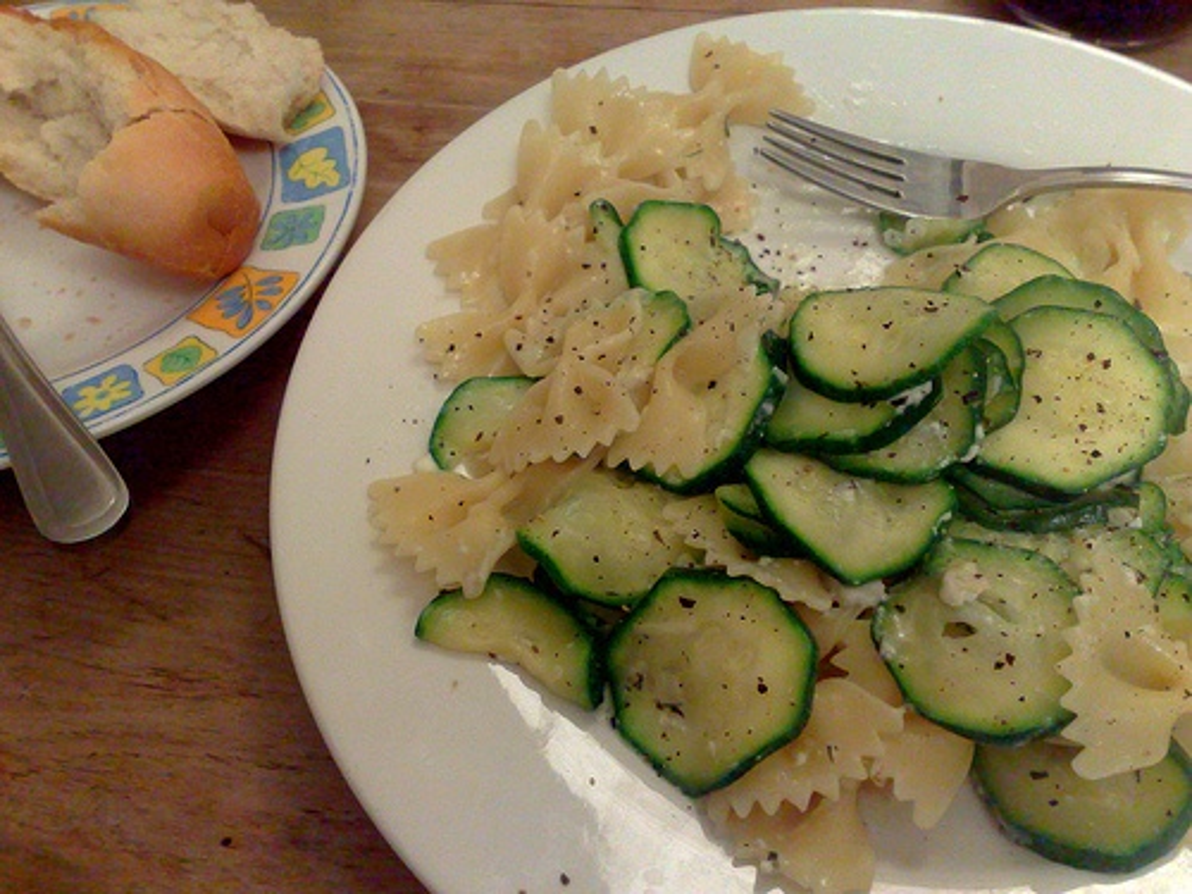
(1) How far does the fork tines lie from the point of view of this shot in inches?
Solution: 14.4 inches
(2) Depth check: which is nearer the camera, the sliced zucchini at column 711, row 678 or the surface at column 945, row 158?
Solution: the sliced zucchini at column 711, row 678
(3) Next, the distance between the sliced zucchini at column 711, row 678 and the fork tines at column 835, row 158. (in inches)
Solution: 6.1 inches
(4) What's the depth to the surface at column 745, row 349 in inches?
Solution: 12.2 inches
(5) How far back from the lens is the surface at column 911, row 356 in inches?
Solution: 11.6 inches
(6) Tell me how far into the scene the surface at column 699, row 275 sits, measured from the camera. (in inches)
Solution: 13.3 inches
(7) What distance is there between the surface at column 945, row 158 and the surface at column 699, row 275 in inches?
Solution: 3.2 inches
